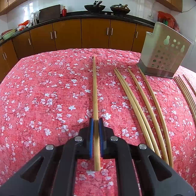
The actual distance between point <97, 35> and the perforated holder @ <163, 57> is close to one hundred fifteen centimetres.
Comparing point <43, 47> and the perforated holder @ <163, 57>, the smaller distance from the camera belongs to the perforated holder @ <163, 57>.
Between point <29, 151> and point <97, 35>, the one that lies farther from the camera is point <97, 35>.
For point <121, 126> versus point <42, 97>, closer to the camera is point <121, 126>.
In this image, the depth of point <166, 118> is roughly fourteen centimetres.
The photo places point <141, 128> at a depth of twelve centimetres.
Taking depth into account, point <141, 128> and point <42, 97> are eighteen centimetres apart.
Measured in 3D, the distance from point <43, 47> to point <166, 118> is one hundred fifty centimetres.
